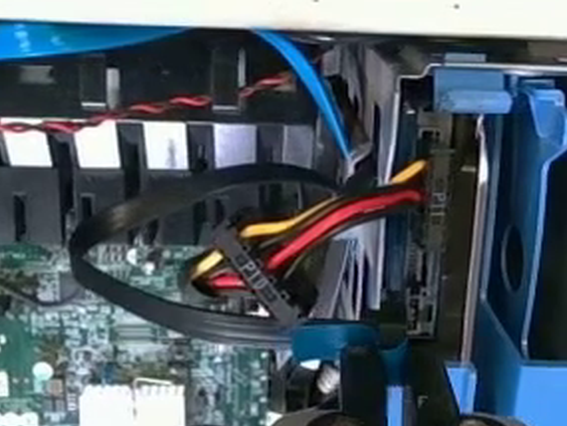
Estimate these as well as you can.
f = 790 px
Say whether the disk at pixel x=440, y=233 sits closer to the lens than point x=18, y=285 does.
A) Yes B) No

A

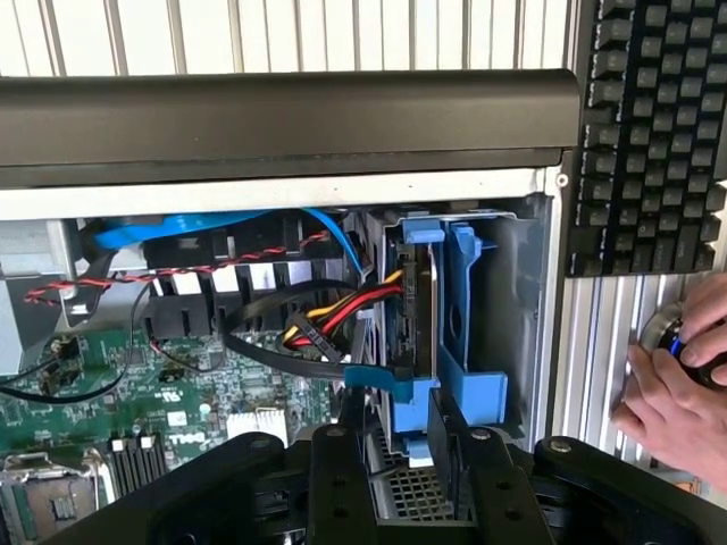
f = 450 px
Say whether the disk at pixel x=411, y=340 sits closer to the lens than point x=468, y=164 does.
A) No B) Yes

A

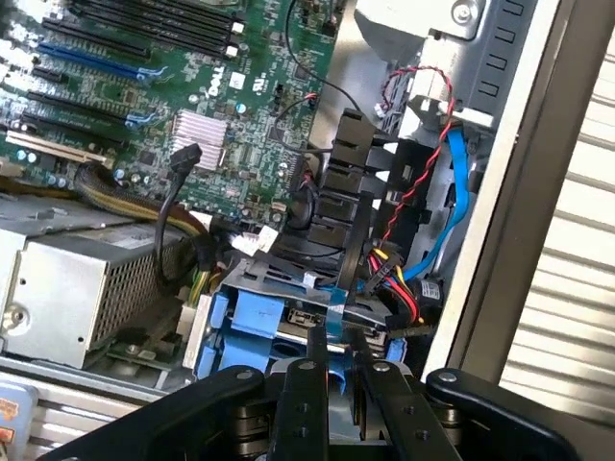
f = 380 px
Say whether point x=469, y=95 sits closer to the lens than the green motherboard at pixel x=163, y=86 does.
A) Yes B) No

A

